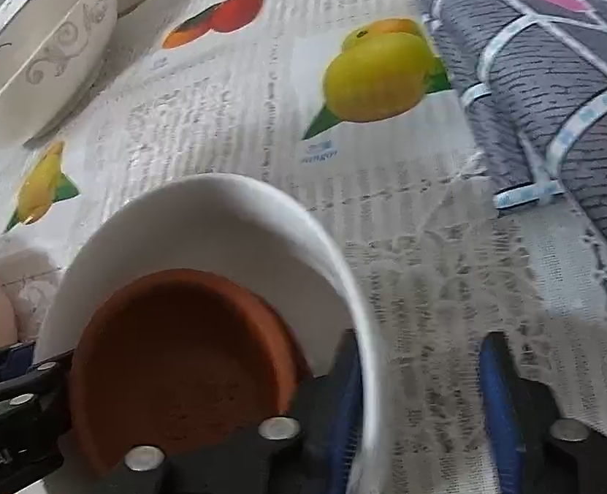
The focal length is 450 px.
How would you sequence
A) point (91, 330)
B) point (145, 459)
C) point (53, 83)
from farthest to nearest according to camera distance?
point (53, 83) → point (91, 330) → point (145, 459)

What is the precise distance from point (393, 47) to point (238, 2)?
156 mm

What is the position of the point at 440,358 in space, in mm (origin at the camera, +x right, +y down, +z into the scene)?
(42, 36, 135)

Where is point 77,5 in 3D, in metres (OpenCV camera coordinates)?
(-0.179, -0.167, 0.267)

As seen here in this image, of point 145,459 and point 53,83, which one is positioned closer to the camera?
point 145,459

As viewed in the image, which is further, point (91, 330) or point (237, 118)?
point (237, 118)

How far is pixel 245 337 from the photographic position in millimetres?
123

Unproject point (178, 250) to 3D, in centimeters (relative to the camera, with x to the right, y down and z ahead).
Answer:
(-4.2, 0.1, 14.5)

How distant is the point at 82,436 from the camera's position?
4.41 inches

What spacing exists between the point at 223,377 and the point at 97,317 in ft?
0.138

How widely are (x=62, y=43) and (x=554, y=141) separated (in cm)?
32.0

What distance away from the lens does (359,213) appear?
0.561 ft

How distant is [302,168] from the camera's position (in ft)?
0.634

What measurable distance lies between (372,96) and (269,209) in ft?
0.335

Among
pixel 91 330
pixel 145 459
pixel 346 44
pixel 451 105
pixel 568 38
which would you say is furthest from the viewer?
pixel 346 44

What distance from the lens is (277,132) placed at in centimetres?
20.9

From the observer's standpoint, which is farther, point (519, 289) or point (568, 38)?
point (519, 289)

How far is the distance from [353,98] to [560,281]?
123 mm

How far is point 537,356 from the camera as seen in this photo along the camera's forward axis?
122mm

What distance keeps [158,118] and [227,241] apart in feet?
0.500

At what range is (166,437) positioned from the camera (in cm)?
12.1

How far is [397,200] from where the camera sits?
0.166m

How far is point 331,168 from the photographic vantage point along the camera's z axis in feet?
0.613
